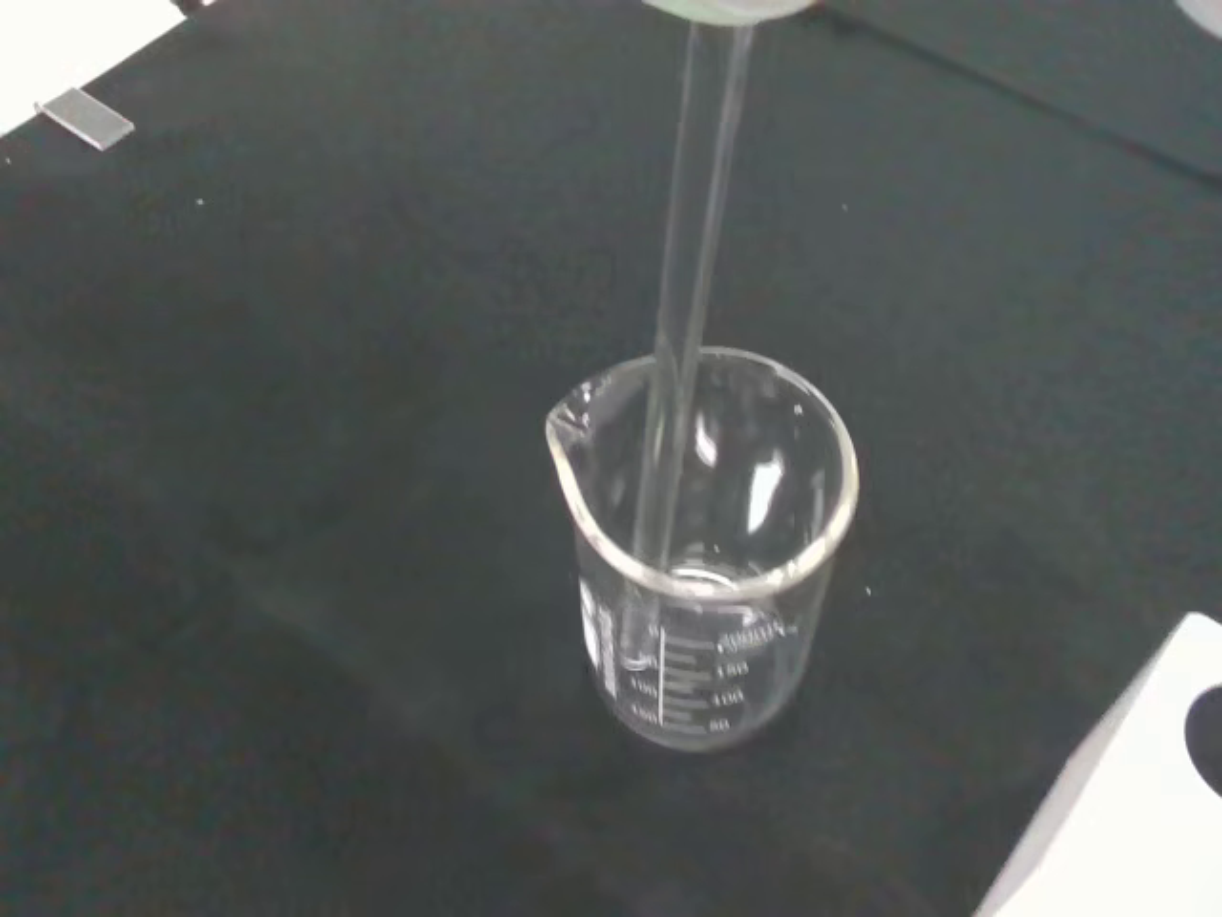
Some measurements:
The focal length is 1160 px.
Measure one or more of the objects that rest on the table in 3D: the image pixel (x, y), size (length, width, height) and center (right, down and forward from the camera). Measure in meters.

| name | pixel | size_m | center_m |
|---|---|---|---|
| clear glass beaker | [699, 652] | [0.067, 0.066, 0.097] | [0.023, 0.029, 0.308] |

